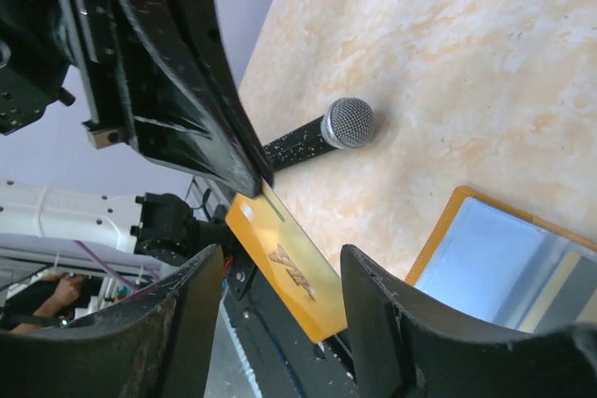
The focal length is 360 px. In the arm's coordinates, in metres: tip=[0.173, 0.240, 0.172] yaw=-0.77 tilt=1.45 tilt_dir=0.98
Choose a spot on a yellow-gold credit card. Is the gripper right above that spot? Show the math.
Yellow-gold credit card: pixel (302, 277)
Going straight down, the gripper lands at: (479, 299)
Offset right in the picture ≈ -0.018 m
Offset up in the picture ≈ -0.003 m
Picture right, in the arm's axes = (cos(yaw), sin(yaw)) = (cos(-0.77), sin(-0.77)) = (0.718, -0.696)
Picture up, in the arm's axes = (-sin(yaw), cos(yaw)) = (0.696, 0.718)
Move = offset right × picture right + offset up × picture up = -0.018 × (0.718, -0.696) + (-0.003) × (0.696, 0.718) = (-0.015, 0.010) m
Goal = tip + move = (0.173, 0.240) + (-0.015, 0.010) = (0.158, 0.250) m
Distance to move = √((-0.015)² + 0.010²) = 0.018 m
Lined up (within 0.02 m)? 0.018 < 0.02, so yes
